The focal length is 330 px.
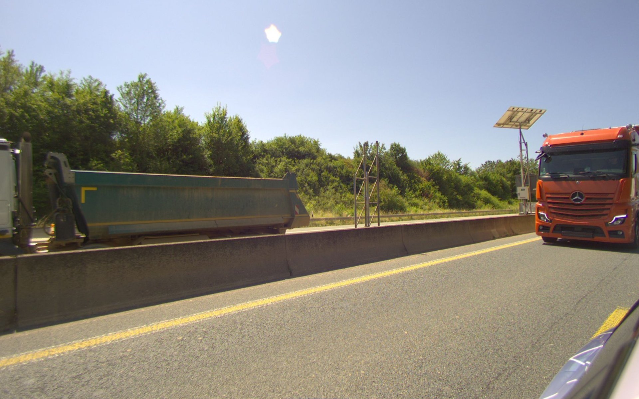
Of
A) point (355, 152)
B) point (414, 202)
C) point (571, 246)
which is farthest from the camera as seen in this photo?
point (355, 152)

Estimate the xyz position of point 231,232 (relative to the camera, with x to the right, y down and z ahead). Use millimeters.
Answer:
(-2434, 1020, 9600)

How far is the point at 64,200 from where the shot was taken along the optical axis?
7070mm

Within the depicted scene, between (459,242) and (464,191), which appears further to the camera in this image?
(464,191)

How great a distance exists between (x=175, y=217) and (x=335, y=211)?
28.9 meters

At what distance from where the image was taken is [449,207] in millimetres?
55280

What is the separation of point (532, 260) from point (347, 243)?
4.53m

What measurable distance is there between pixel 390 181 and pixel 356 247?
4698 cm

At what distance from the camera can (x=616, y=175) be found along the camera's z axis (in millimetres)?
9715

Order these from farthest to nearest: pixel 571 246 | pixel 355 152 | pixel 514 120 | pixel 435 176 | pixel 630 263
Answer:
pixel 435 176 > pixel 355 152 > pixel 514 120 > pixel 571 246 > pixel 630 263

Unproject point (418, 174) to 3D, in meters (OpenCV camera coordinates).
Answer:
(17.46, -3.42, 56.01)

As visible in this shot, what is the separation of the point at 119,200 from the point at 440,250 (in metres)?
8.37

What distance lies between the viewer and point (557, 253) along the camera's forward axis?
8970 millimetres

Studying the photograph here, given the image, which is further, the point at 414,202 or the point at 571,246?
the point at 414,202

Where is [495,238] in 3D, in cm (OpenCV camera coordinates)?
(667, 154, 1227)

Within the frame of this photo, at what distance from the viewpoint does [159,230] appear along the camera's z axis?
24.7 ft

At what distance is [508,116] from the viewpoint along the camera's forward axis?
1913cm

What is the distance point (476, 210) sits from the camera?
51834 mm

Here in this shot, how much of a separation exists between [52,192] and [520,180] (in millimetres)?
21992

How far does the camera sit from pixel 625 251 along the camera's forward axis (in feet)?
30.9

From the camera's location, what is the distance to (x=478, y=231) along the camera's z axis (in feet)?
39.6

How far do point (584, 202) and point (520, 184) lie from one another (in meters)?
10.00

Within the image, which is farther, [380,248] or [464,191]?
[464,191]
